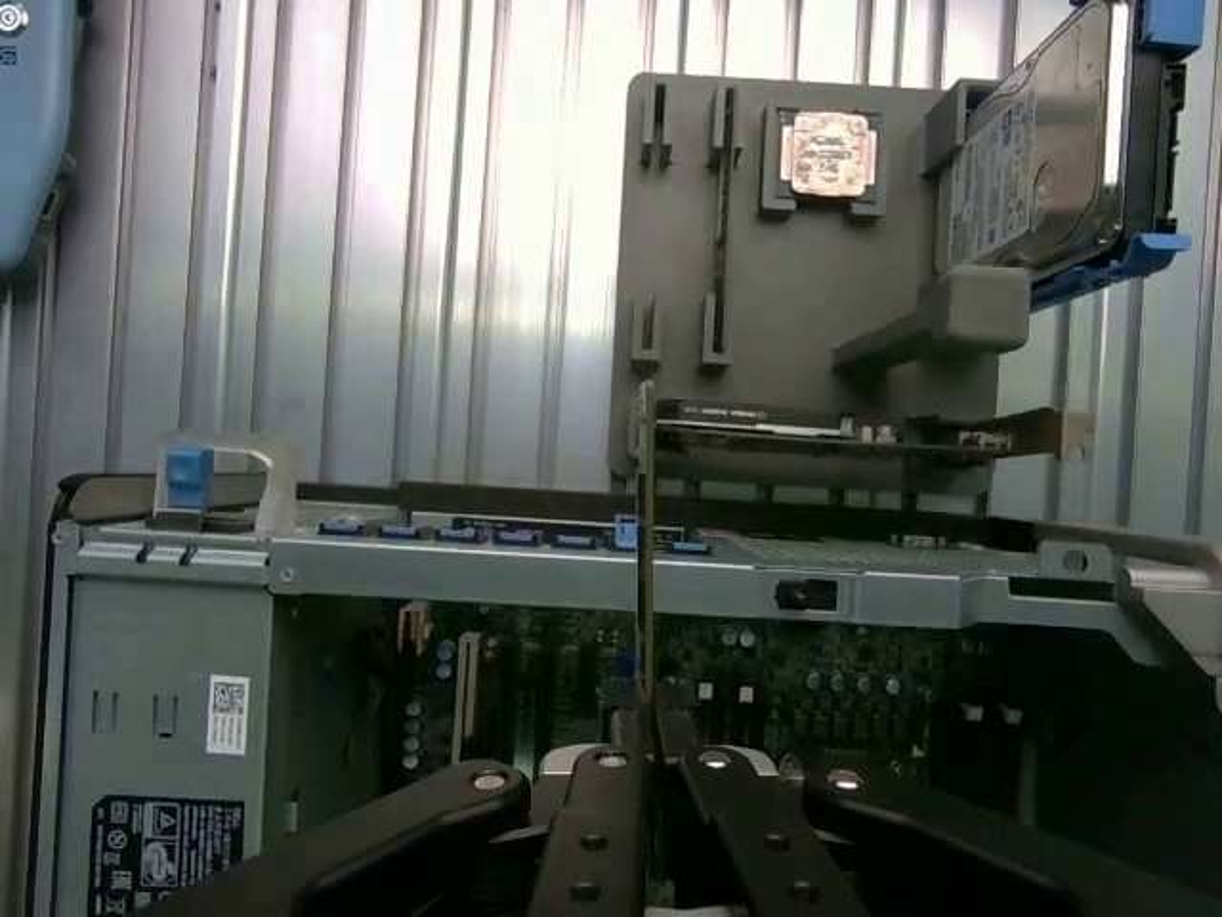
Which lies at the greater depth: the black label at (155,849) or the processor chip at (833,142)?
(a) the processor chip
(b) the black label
(a) the processor chip
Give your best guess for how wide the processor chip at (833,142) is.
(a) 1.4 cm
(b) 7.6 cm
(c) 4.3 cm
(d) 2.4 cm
(c) 4.3 cm
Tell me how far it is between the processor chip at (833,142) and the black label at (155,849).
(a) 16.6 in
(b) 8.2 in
(a) 16.6 in
